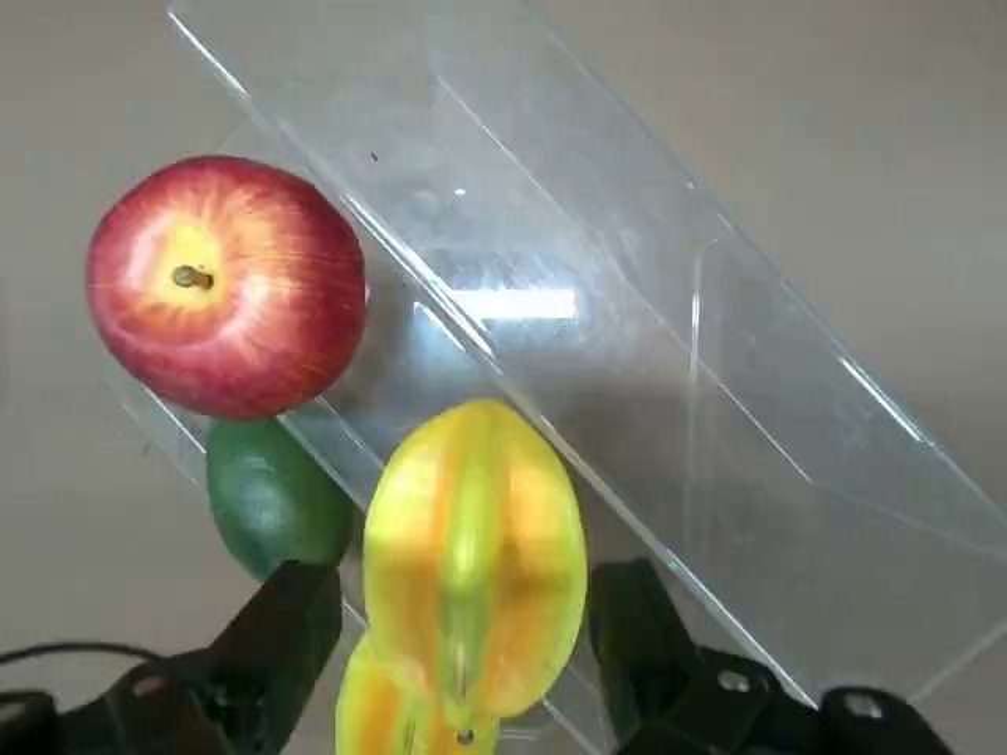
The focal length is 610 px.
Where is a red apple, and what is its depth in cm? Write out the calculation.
Position in the image: (225, 268)
Edges: (138, 379), (322, 195)
Size in pixels = √((322 − 138)² + (379 − 195)²) = 260 px
True size ≈ 7.4 cm
Depth = focal length × true size / size in pixels = 610 × 7.4 / 260 = 17.4 cm
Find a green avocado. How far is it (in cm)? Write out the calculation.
Position in the image: (277, 507)
Edges: (211, 507), (330, 479)
Size in pixels = √((330 − 211)² + (507 − 479)²) = 122 px
True size ≈ 5.1 cm
Depth = focal length × true size / size in pixels = 610 × 5.1 / 122 = 25.5 cm
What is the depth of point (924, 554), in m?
0.312
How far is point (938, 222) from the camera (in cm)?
30.1
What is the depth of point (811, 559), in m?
0.316
